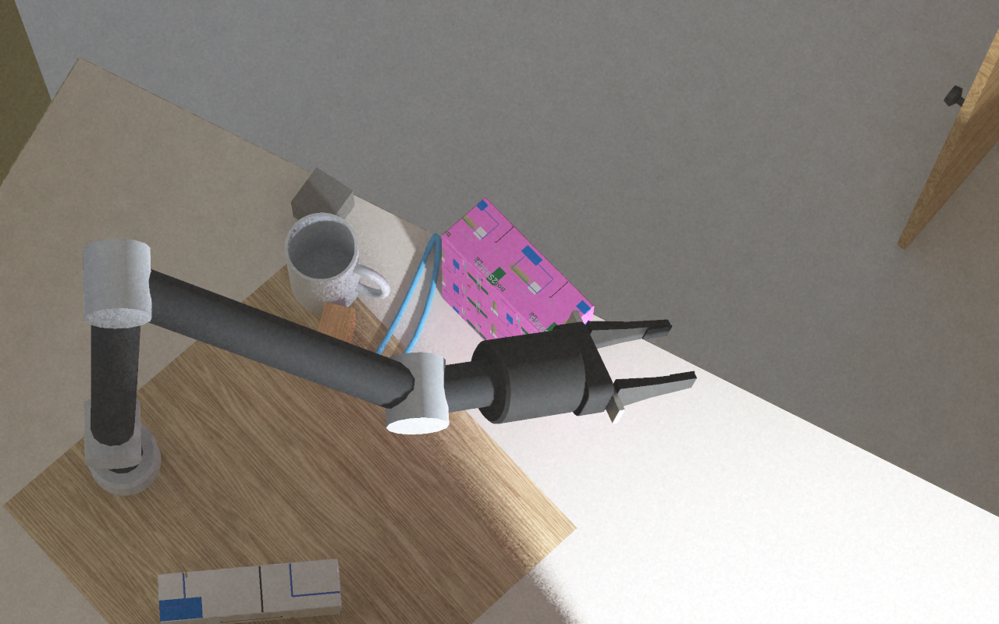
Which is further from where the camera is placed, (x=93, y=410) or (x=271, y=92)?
(x=271, y=92)

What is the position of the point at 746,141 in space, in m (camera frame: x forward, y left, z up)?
(3.801, -0.339, 0.234)

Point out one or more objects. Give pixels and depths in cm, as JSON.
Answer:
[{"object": "block", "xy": [322, 196], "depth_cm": 280.0}]

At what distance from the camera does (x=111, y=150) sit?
286.0 centimetres

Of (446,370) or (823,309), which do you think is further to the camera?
(823,309)

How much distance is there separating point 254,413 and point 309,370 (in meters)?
0.474

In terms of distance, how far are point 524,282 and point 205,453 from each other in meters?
0.388

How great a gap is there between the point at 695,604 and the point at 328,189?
0.556 meters

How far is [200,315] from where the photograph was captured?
224.7 centimetres

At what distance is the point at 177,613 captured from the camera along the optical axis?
2.677 m

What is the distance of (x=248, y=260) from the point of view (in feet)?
9.272

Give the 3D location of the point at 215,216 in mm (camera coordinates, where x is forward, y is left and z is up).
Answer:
(2840, 291, 98)

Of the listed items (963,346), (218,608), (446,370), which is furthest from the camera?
(963,346)

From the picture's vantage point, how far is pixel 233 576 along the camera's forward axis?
8.821 ft

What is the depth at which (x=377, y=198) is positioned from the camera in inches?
148.32

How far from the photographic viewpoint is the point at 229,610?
2.679 meters

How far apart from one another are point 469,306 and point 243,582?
35.1 cm

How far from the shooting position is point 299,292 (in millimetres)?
2773
